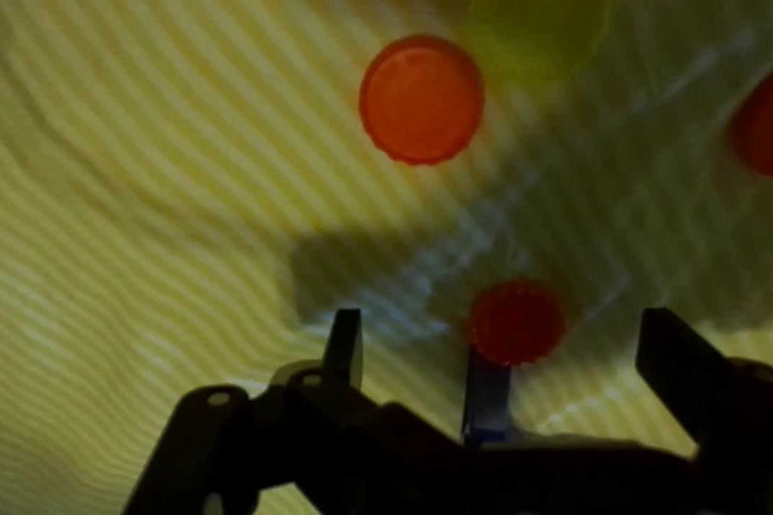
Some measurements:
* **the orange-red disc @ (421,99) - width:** 3.2 cm
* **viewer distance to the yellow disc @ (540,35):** 12.3 cm
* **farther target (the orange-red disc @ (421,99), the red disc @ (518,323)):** The red disc
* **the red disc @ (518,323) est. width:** 3.2 cm
